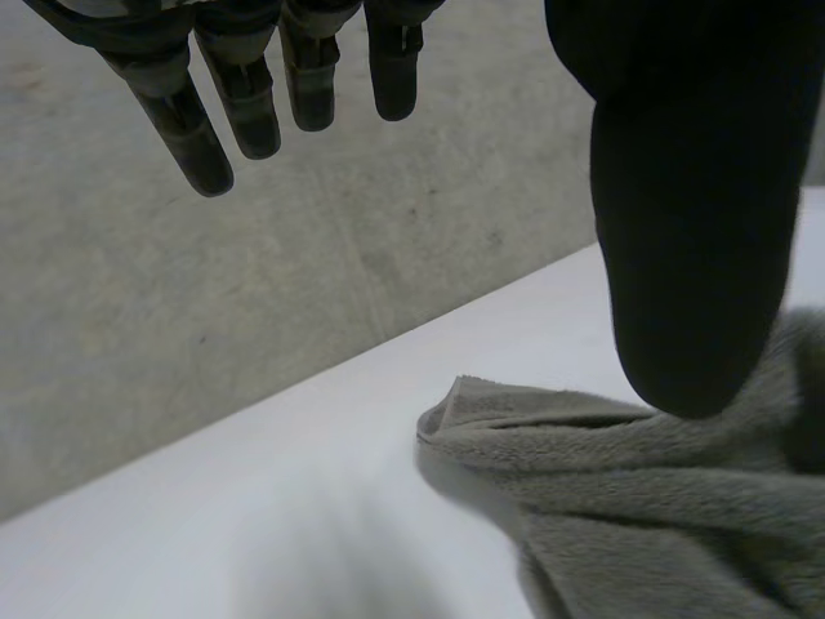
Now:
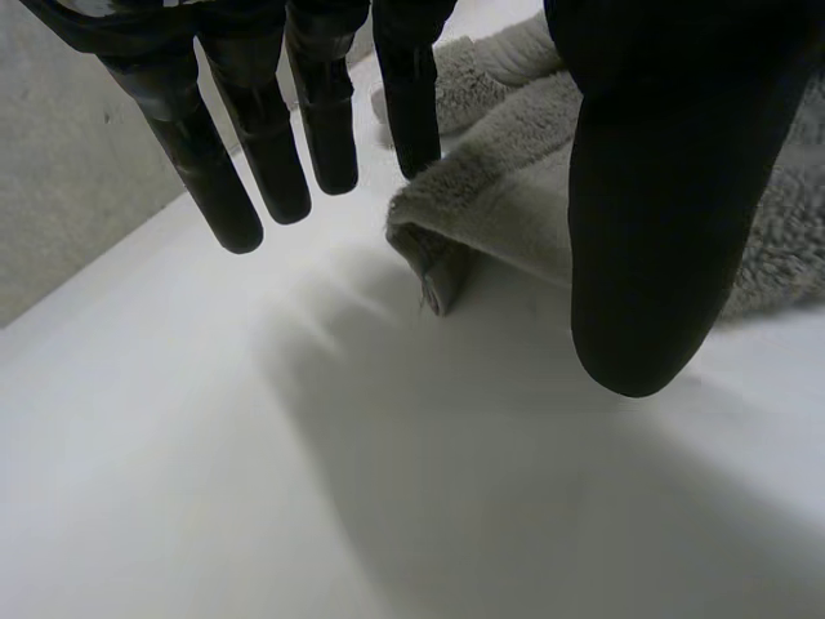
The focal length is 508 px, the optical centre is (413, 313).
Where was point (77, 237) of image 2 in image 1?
[141, 433]
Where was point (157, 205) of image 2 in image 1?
[218, 416]
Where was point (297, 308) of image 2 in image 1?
[325, 601]
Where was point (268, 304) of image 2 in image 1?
[299, 586]
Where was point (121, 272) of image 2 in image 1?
[170, 483]
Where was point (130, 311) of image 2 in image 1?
[170, 538]
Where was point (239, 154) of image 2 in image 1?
[301, 384]
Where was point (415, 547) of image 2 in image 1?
out of view
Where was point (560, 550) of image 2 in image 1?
out of view
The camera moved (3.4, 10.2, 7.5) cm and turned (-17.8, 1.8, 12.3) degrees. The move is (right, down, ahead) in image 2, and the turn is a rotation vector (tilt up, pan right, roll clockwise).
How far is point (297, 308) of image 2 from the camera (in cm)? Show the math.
Match in image 1: (325, 601)
Lens distortion: small
With the camera's turn undone = (325, 601) rotated by (17.8, -1.8, -12.3) degrees = (360, 432)
Parallax in y = 432 − 308 = 124 px
Pixels from centre = 432 − 313 = 119 px
Depth = (focal length × move down − pixels from centre × move ahead) ÷ parallax = (508 × 10.2 − 119 × 7.5) ÷ 124 = (5181.6 − 892.5) ÷ 124 = 4289.1 ÷ 124 = 34.6 cm
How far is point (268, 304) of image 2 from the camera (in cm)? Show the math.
Match in image 1: (299, 586)
Lens distortion: small
With the camera's turn undone = (299, 586) rotated by (17.8, -1.8, -12.3) degrees = (334, 426)
Parallax in y = 426 − 304 = 122 px
Pixels from centre = 426 − 313 = 113 px
Depth = (focal length × move down − pixels from centre × move ahead) ÷ parallax = (508 × 10.2 − 113 × 7.5) ÷ 122 = (5181.6 − 847.5) ÷ 122 = 4334.1 ÷ 122 = 35.5 cm
